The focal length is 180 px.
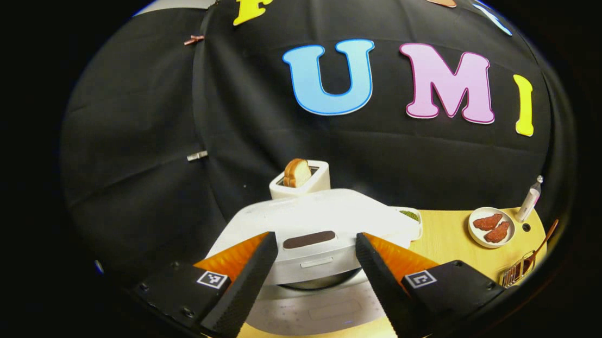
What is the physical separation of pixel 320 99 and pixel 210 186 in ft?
2.34

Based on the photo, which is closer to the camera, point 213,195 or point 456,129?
point 456,129

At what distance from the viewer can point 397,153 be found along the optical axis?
497mm

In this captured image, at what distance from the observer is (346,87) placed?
48.6cm

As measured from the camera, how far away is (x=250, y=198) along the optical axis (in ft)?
2.80

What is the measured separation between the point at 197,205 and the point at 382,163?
0.86m

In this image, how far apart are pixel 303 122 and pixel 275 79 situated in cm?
21.7

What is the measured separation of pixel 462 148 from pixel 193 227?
120.5cm

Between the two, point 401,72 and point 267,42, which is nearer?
point 401,72

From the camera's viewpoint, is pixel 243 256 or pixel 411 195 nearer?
pixel 243 256

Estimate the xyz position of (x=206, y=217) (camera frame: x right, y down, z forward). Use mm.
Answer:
(-507, 294, 801)

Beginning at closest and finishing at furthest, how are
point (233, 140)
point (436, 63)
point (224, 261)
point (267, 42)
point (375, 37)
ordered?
1. point (224, 261)
2. point (436, 63)
3. point (375, 37)
4. point (267, 42)
5. point (233, 140)

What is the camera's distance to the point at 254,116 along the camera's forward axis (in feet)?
2.13

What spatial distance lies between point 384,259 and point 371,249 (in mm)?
18

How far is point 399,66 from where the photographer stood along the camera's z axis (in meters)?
0.38

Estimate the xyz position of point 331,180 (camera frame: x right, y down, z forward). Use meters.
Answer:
(0.112, 0.048, 0.628)

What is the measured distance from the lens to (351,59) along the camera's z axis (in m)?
0.43

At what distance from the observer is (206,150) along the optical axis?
0.77m

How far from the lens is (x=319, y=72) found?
1.617 feet

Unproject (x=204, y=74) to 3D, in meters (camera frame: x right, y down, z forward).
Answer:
(-0.481, -0.510, 0.623)

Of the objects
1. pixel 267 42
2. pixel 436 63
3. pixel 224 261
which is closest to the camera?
pixel 224 261

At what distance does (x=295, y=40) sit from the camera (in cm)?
46.4

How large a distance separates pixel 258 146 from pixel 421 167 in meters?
0.63
